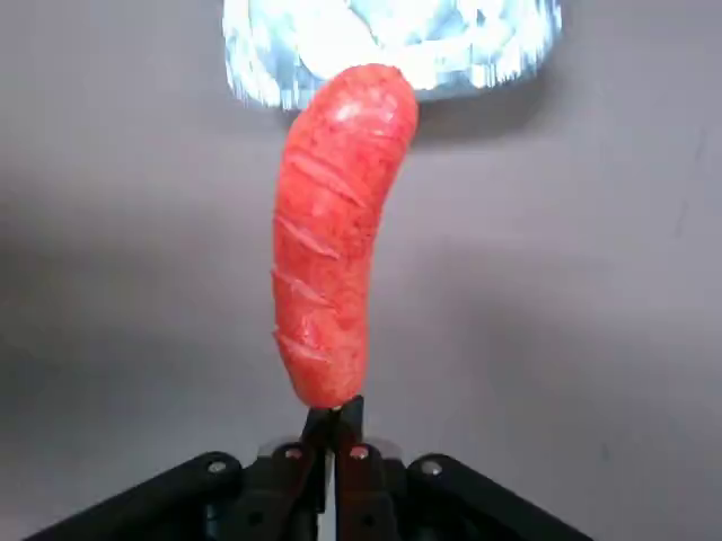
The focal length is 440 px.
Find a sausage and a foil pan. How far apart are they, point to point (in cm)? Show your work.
Sausage: pixel (346, 143), depth ≈ 9.1 cm
Foil pan: pixel (455, 47), depth ≈ 21.7 cm
Offset in the image plane ≈ 10.0 cm
Depth offset = 21.7 - 9.1 = 12.6 cm
Distance = sqrt(offset in the image plane^2 + depth offset^2) = sqrt(10.0^2 + 12.6^2) = 16.1 cm
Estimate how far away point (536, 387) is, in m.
0.270
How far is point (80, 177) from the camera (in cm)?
29.9
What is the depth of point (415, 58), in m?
0.221
